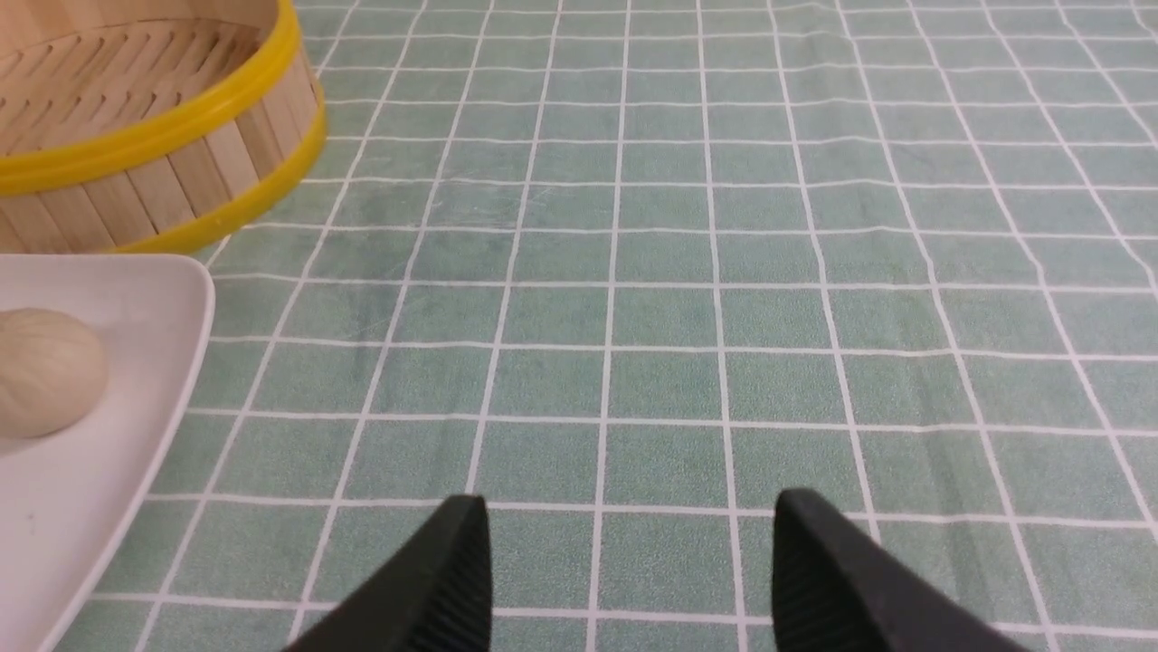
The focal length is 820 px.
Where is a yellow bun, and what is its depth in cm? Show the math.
Location: (54, 363)
Edge pixels: (54, 311), (54, 431)
Size in the image = 431 - 311 = 120 px
Real size ≈ 4.5 cm
Distance = focal length × real size / size in the image = 820 × 4.5 / 120 = 30.8 cm
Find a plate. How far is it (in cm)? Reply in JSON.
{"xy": [78, 474], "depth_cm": 30.2}
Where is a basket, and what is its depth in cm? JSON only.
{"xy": [191, 139], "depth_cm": 36.9}
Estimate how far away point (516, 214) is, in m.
0.411
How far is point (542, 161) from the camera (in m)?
0.442
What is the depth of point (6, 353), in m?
0.293
